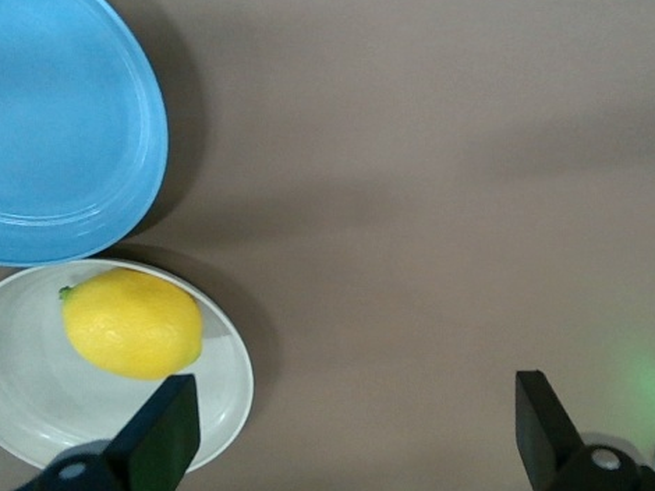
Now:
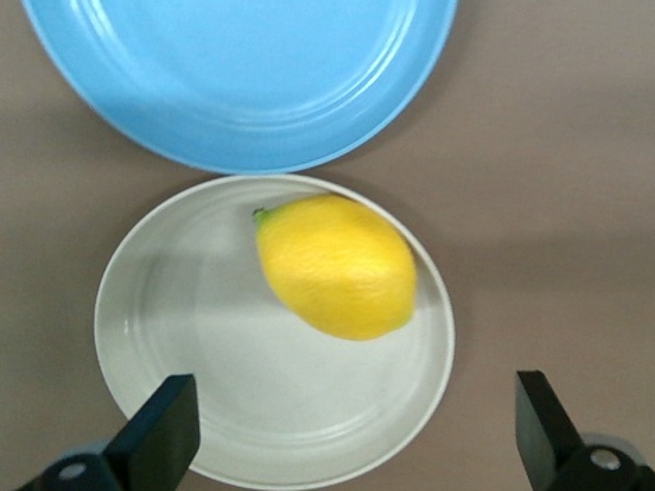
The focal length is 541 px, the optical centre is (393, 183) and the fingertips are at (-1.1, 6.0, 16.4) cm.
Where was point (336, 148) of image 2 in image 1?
[118, 231]
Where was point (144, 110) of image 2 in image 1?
out of view
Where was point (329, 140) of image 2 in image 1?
[112, 225]
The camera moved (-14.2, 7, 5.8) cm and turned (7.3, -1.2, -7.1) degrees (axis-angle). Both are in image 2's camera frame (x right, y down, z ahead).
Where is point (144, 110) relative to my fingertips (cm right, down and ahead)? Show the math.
Match in image 1: out of view, so can't triangulate
Depth by eye ≈ 26.9 cm
Right of the camera = (x − centre x) × depth ÷ focal length = (144 − 393) × 26.9 ÷ 541 = -12.4 cm
Down from the camera = (y − centre y) × depth ÷ focal length = (110 − 183) × 26.9 ÷ 541 = -3.6 cm
From the fingertips = (right, down, depth) − fingertips = (-12.4, -3.6, 26.9) − (-1.1, 6.0, 16.4) = (-11.3, -9.6, 10.5) cm
Between the fingers? no
